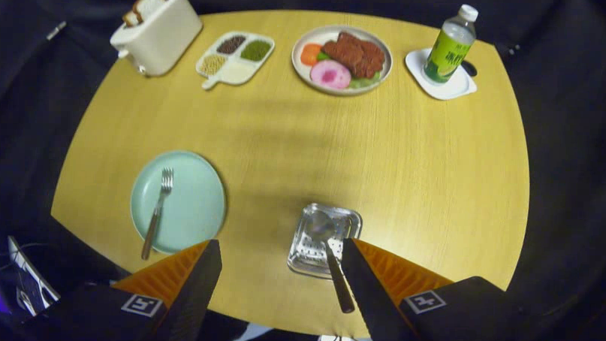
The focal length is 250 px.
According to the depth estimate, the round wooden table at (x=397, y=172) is 383mm from the camera.
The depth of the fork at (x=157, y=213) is 385mm.
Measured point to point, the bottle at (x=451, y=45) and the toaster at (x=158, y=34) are 590mm apart.
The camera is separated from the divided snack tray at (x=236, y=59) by 470mm.
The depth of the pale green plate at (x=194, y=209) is 392mm.
